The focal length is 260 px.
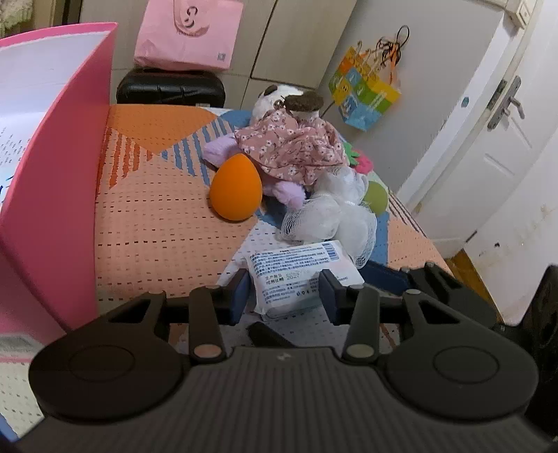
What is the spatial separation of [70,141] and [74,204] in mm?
30

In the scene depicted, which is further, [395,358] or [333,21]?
[333,21]

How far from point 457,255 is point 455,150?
1046 millimetres

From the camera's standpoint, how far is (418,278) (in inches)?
7.22

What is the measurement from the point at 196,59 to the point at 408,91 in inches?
26.55

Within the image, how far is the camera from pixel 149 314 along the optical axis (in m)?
0.07

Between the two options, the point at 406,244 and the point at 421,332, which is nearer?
the point at 421,332

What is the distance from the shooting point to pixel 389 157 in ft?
2.62

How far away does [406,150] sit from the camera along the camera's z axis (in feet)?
2.41

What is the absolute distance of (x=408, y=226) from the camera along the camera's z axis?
0.956ft

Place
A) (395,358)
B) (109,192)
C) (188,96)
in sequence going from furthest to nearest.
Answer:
1. (188,96)
2. (109,192)
3. (395,358)

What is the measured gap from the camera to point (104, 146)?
8.10 inches

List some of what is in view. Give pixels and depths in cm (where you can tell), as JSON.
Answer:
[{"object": "floral dress", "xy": [289, 146], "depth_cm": 18.8}, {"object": "black case", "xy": [171, 89], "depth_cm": 65.8}, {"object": "orange egg-shaped sponge", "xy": [235, 188], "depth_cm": 18.2}, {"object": "tall pink box", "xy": [52, 174]}, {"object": "white mesh pouf", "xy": [334, 212]}, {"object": "pink bag", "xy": [188, 31], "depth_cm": 61.2}]

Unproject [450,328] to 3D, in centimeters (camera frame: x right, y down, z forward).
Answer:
(5.1, 3.4, 6.1)

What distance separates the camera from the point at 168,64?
0.65 m

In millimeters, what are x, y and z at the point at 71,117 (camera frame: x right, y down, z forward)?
(-94, -44, 82)

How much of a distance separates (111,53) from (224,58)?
2.034 feet

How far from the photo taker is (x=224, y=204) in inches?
7.37
